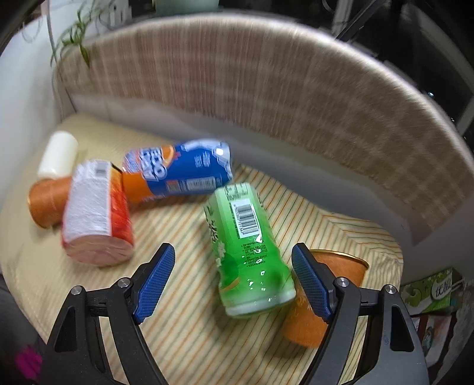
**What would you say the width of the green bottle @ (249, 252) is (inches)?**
2in, roughly.

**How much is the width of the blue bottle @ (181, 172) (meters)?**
Around 0.05m, I'd say.

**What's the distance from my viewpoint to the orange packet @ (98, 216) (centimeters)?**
I'd estimate 12cm.

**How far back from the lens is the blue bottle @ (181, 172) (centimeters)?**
18cm, roughly.

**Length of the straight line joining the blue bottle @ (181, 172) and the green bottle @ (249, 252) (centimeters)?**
Straight line: 10cm.

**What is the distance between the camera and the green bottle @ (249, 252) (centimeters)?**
14cm or so.

